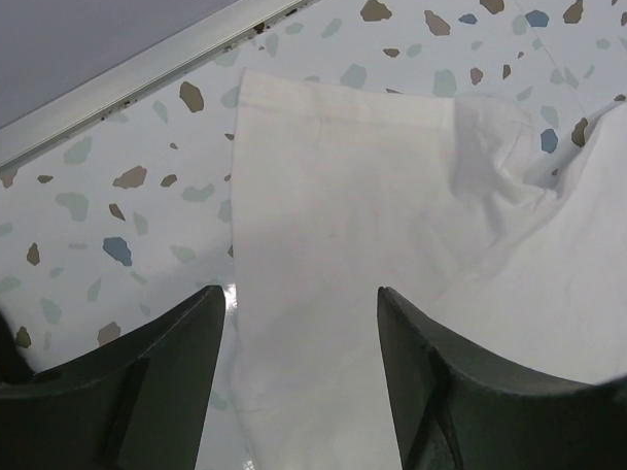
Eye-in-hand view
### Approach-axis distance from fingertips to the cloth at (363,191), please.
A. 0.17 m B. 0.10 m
B. 0.10 m

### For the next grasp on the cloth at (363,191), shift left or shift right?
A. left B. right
B. right

